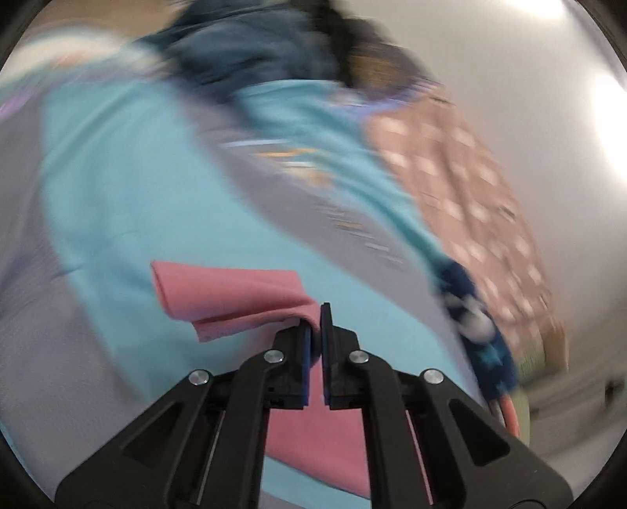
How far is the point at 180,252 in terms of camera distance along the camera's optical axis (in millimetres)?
196

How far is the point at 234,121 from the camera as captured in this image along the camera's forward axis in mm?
386

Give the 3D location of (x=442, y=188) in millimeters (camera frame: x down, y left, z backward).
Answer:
(-221, -472, -779)

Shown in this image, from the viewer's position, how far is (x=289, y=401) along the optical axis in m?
0.065

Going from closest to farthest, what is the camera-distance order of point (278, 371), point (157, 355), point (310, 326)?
point (278, 371) → point (310, 326) → point (157, 355)

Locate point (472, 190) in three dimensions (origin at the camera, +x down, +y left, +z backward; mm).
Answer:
(-242, -661, -828)

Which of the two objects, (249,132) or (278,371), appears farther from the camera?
(249,132)

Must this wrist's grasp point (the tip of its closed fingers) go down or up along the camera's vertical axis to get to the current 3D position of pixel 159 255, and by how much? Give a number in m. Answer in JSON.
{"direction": "up", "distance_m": 0.028}

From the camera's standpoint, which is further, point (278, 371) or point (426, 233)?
point (426, 233)

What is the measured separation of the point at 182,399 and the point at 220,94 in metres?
0.489

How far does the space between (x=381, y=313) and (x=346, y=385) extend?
21.4 cm

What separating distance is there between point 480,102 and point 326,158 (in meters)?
0.984

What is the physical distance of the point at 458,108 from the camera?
2.637 ft

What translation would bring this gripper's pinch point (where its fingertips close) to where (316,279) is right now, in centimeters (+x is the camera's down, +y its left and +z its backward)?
(0.1, -0.4, -14.2)

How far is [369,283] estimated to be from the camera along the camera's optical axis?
0.969 feet

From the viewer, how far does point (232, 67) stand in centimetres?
33.9

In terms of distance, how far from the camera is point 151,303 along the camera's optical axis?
0.153 metres

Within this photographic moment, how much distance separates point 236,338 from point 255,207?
19.2 cm

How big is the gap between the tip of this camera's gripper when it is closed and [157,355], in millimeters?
120

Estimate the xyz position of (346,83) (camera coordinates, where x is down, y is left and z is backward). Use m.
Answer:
(-0.567, -0.112, -0.686)

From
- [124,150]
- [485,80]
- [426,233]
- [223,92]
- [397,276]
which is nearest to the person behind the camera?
[124,150]

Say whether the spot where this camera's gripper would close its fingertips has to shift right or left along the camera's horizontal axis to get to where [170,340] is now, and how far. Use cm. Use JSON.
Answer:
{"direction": "left", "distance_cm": 10.6}

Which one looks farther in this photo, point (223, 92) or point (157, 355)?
point (223, 92)

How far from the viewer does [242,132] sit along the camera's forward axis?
1.258 feet

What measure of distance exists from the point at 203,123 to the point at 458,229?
2.772ft

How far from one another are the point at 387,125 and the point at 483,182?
0.502 meters

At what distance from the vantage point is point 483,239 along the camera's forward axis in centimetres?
83.0
